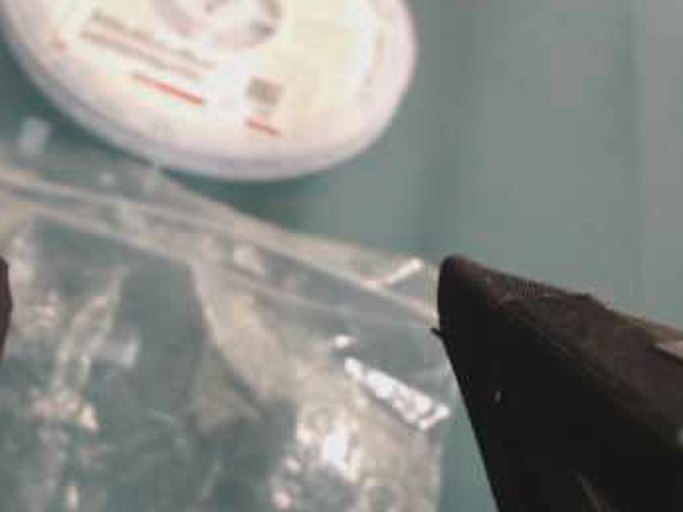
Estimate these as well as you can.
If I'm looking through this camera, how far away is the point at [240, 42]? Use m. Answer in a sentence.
It's roughly 0.548 m from the lens.
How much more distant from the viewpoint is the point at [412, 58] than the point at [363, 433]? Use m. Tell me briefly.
Looks like 0.121 m.
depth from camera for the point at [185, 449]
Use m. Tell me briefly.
0.427 m or so.
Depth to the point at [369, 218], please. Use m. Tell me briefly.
About 0.520 m from the camera.
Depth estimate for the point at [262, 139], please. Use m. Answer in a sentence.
I'd estimate 0.518 m.
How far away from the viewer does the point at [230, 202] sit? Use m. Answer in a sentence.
It's roughly 0.501 m from the lens.
